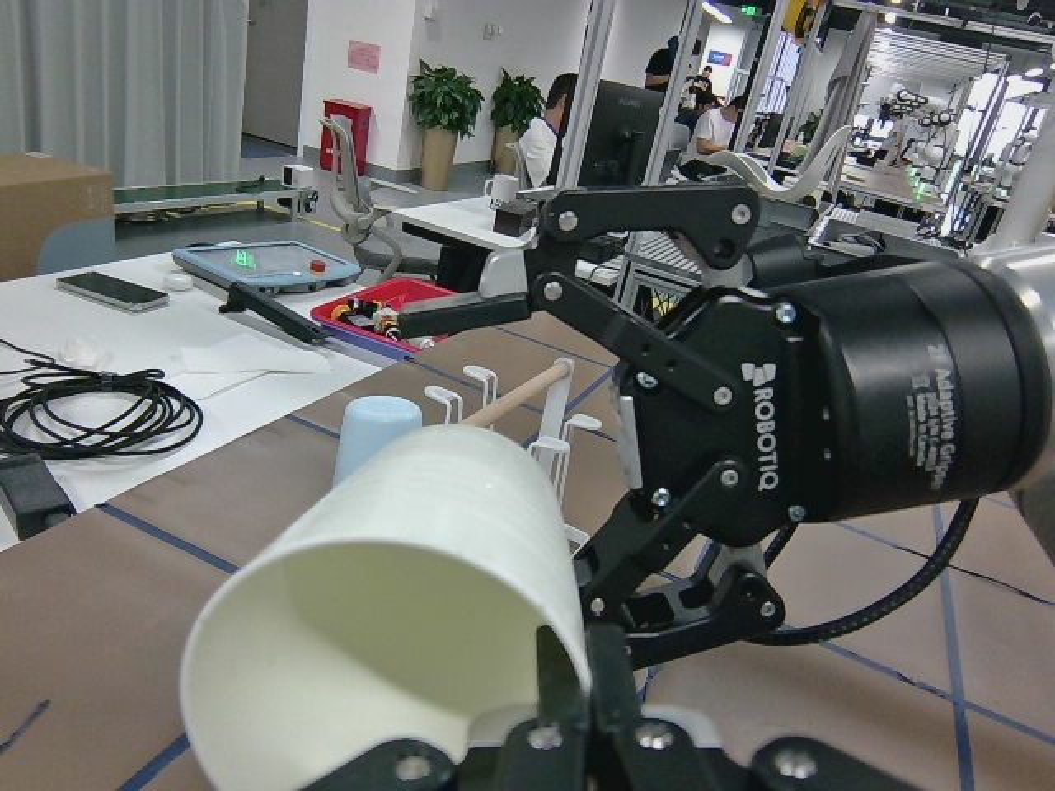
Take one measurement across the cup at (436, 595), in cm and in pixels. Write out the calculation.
Actual size ≈ 7.9 cm
Endpoints: (188, 642), (571, 570)
Apparent size = √((571 − 188)² + (642 − 570)²) = 390 px
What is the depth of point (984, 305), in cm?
21.5
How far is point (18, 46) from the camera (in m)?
3.261
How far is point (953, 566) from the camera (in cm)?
86.0
